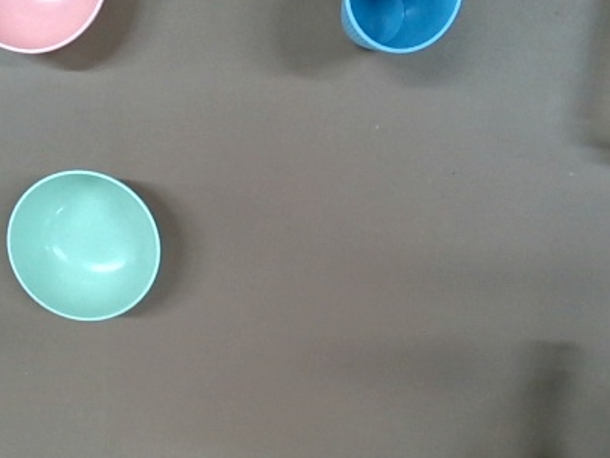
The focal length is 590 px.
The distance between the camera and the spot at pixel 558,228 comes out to 60.2cm.
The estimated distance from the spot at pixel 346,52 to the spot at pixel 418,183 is 13.8cm.
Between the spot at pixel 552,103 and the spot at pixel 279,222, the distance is 27.2cm.
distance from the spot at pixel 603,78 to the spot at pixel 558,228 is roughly 13.9cm
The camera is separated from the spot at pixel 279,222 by 57.3cm.
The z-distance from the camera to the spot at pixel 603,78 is 57.9cm.
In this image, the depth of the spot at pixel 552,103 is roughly 57.8cm.
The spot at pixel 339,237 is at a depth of 58.1cm.
